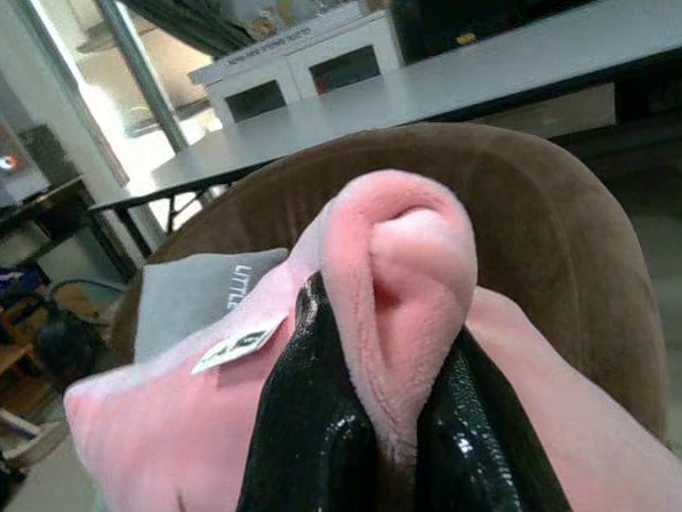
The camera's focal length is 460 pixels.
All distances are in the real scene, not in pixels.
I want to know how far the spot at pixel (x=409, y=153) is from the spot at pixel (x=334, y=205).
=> 721 mm or so.
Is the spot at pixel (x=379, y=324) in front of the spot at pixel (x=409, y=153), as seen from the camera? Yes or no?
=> Yes
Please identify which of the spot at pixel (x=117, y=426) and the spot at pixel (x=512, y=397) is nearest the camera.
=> The spot at pixel (x=512, y=397) sits closer.
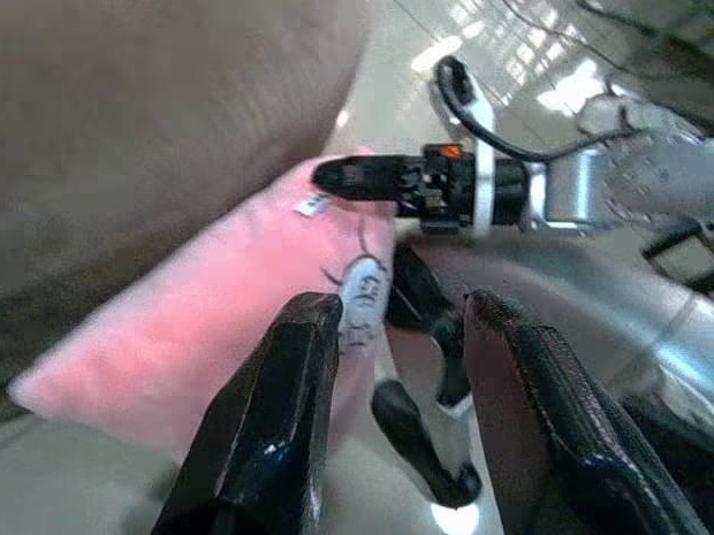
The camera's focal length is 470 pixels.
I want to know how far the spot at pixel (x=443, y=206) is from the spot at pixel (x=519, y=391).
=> 247 mm or so.
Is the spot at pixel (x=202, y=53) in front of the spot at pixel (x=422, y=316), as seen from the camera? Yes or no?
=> Yes
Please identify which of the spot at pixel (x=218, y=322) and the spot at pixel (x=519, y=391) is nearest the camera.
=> The spot at pixel (x=519, y=391) sits closer.
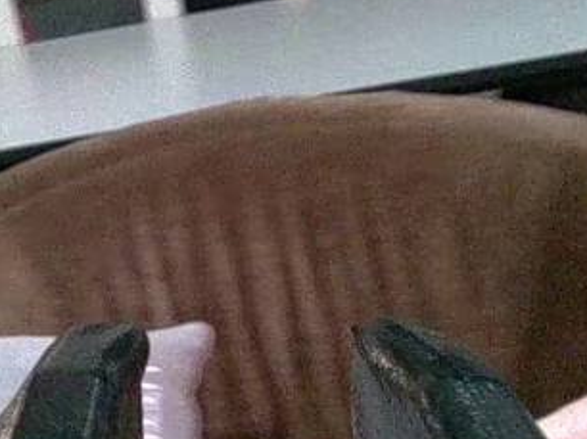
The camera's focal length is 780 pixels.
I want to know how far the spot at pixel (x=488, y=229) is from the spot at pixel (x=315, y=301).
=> 151 mm or so.
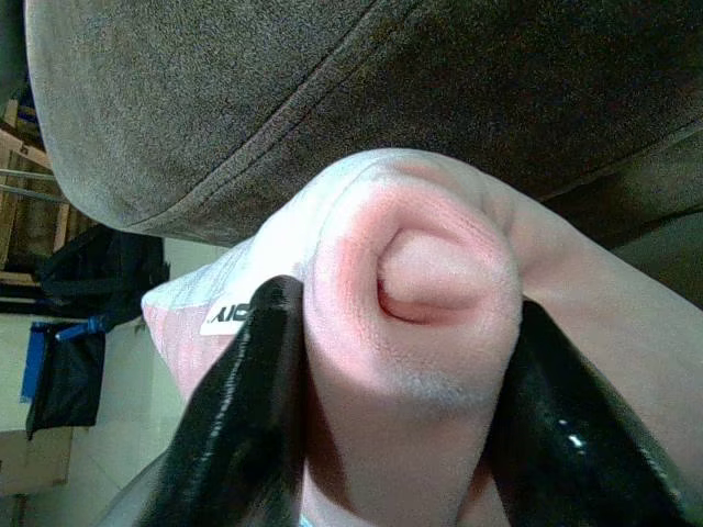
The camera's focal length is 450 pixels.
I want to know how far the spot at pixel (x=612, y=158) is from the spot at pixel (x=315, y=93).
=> 133 mm or so.
